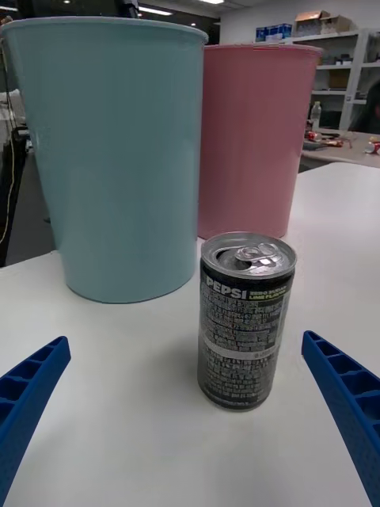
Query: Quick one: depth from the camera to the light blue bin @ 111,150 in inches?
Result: 9.0 inches
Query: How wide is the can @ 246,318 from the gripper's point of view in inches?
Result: 1.9 inches
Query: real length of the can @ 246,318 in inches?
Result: 4.4 inches
